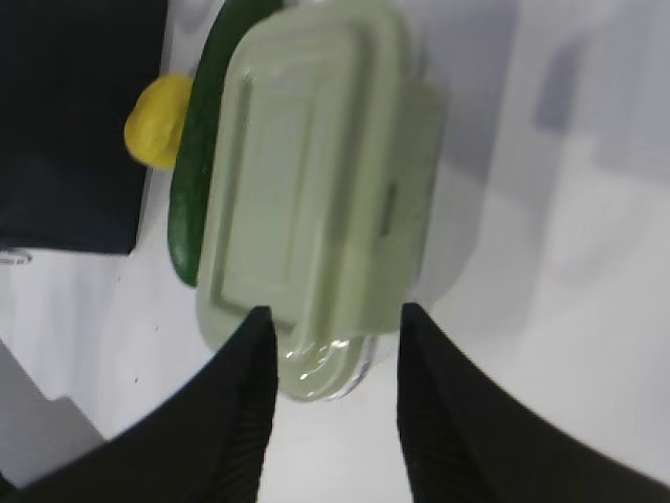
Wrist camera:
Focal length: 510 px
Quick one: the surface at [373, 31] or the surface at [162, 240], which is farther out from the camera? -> the surface at [162, 240]
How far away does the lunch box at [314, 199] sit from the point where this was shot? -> 7 inches
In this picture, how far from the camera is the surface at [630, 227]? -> 7 inches
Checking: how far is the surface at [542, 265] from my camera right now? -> 7 inches
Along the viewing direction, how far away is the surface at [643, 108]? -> 6 inches
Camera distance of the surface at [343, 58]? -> 7 inches
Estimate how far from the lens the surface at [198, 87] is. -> 12 inches
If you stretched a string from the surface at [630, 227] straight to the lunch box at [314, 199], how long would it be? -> 4 inches
